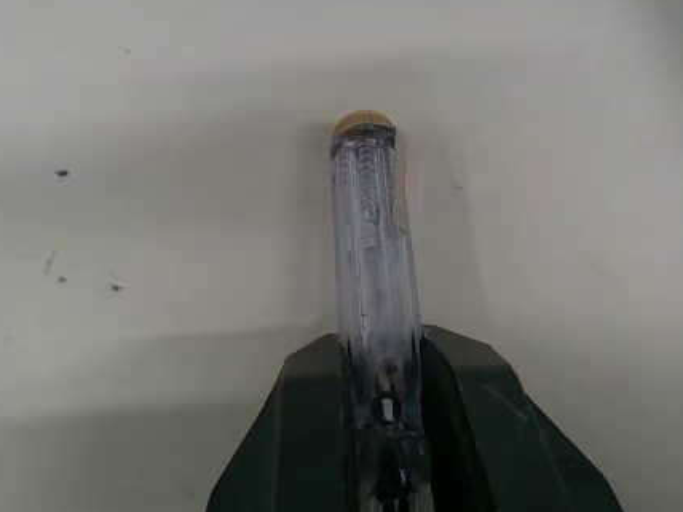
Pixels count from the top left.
In the depth comparison of the spot at (404, 448) and the spot at (326, 315), the closer one is the spot at (404, 448).
Of the pair the spot at (337, 380) and the spot at (524, 307), the one farther out is the spot at (524, 307).
The camera sees the spot at (134, 506) at a depth of 0.089 meters.
From where the picture was taken, the spot at (114, 482) is about 0.091 meters away.
The spot at (455, 442) lies at roughly 0.071 meters from the camera.
